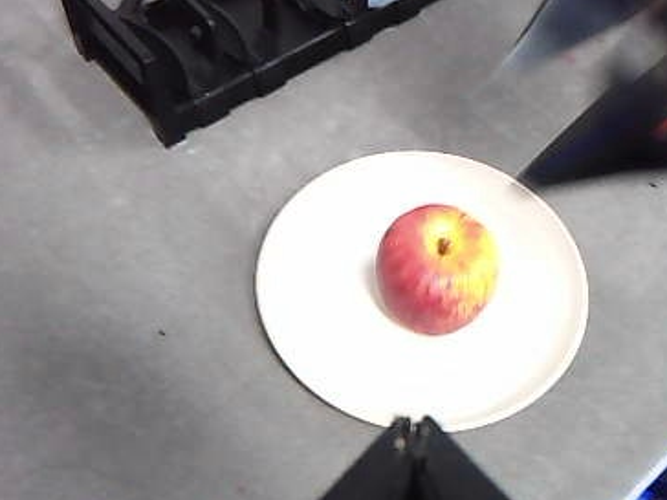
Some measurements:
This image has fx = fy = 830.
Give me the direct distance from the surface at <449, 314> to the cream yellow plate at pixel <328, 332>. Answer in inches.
About 2.9 in
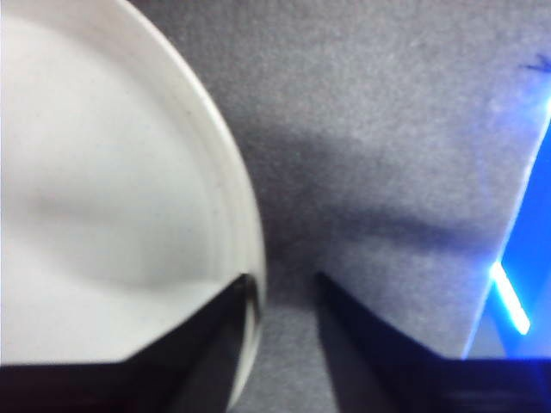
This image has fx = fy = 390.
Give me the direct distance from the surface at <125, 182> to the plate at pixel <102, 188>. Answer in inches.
About 0.4 in
